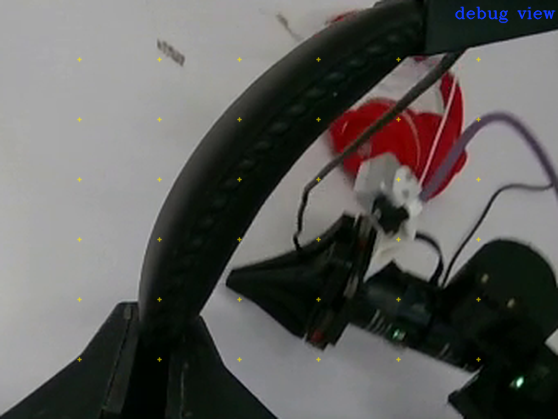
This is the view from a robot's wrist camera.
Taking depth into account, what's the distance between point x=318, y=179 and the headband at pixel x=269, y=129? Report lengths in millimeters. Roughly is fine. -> 542 mm
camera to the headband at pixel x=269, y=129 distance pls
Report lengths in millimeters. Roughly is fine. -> 106 mm
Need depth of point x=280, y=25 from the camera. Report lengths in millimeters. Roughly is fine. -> 672 mm
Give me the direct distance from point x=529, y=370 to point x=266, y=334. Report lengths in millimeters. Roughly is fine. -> 225 mm
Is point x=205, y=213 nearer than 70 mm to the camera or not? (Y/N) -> N
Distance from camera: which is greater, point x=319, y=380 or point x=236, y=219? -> point x=319, y=380
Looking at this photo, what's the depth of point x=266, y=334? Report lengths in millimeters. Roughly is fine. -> 597 mm
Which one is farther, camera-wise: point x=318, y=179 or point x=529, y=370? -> point x=318, y=179
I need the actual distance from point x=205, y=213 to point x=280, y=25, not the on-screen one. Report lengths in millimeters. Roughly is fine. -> 595 mm
